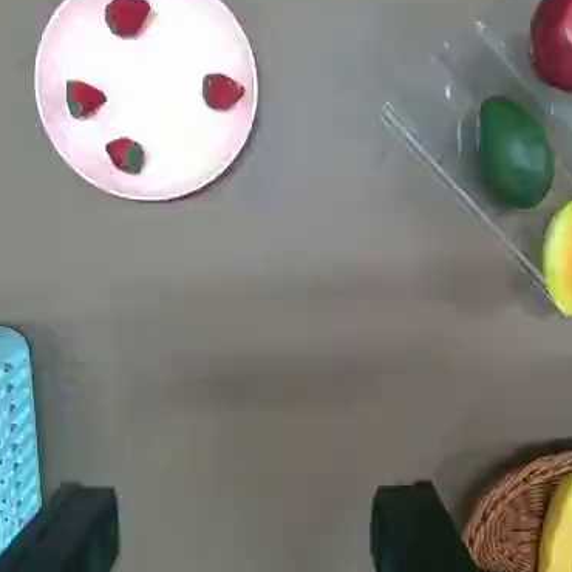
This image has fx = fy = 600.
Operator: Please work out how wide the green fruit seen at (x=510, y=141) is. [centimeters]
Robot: That'd be about 5.9cm.
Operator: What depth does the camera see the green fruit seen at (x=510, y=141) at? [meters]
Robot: That's 0.490m.
